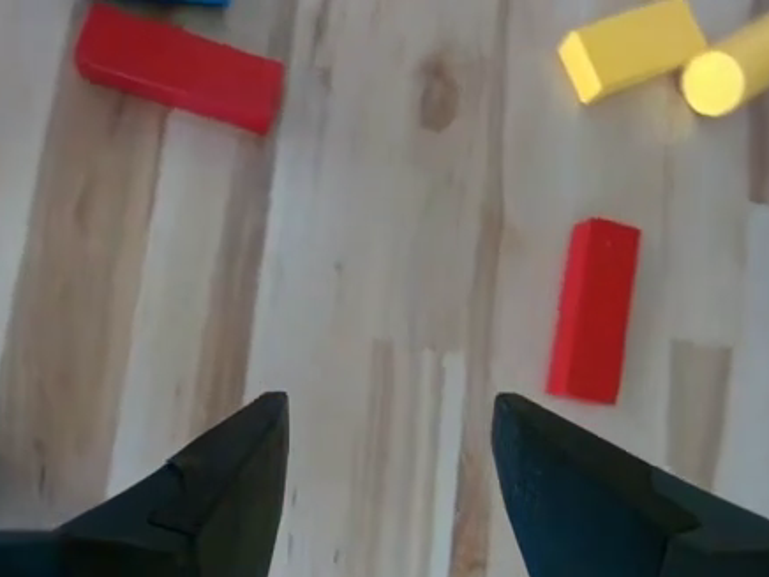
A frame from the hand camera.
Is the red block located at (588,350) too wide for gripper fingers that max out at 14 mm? Yes.
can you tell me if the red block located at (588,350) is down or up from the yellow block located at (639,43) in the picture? Down.
